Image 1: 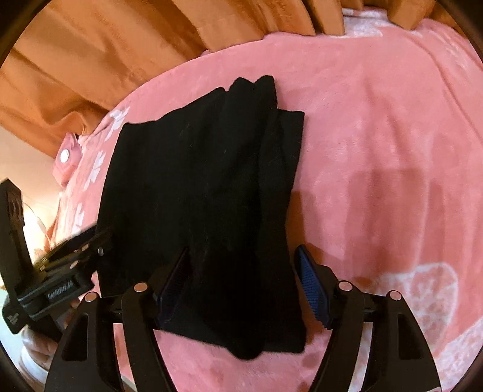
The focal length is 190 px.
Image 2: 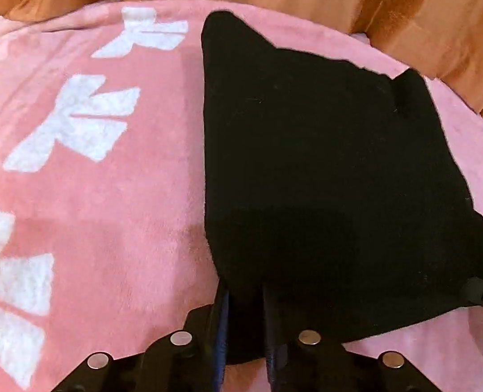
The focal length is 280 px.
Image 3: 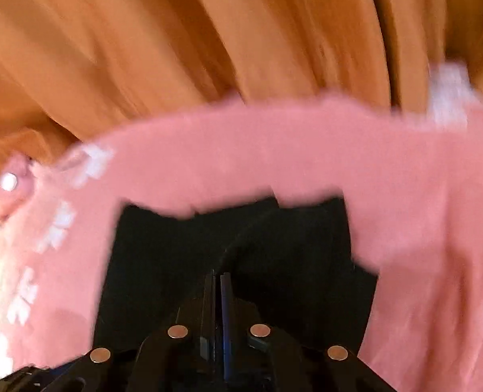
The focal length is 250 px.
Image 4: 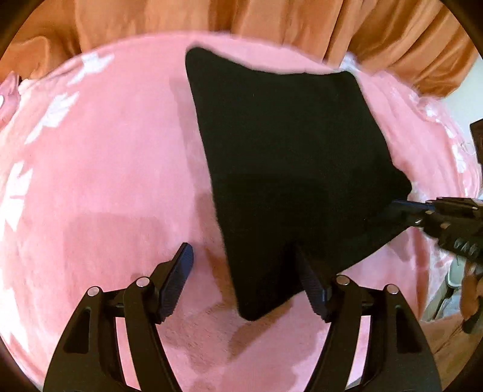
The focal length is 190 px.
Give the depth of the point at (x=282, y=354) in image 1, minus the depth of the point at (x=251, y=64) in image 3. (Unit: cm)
-19.3 cm
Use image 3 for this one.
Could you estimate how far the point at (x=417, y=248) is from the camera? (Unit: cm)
Roughly 16.0 cm
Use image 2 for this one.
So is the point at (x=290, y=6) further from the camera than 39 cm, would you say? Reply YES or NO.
NO
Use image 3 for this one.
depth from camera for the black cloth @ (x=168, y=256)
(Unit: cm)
Roughly 21.3 cm
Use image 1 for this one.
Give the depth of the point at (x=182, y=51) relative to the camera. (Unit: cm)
Roughly 27.9 cm
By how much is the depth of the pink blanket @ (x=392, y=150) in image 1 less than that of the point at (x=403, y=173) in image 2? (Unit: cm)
6.6 cm
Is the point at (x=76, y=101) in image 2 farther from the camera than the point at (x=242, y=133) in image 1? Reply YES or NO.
YES
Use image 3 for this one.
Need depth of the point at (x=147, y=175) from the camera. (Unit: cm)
Roughly 33.9 cm
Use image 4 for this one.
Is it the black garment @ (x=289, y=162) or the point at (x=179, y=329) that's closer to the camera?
The point at (x=179, y=329)
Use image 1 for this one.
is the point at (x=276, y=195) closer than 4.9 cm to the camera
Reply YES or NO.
NO
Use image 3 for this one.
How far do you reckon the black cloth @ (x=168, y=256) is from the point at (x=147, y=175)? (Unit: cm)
Roughly 16.8 cm
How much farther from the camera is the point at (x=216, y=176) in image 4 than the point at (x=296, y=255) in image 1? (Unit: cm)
2.8 cm
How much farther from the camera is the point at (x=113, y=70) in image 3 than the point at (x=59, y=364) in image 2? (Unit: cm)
21.8 cm
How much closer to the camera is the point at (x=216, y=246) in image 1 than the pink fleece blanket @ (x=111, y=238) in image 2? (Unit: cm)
2.7 cm
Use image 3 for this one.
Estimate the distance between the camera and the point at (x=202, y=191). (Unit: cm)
Roughly 28.0 cm
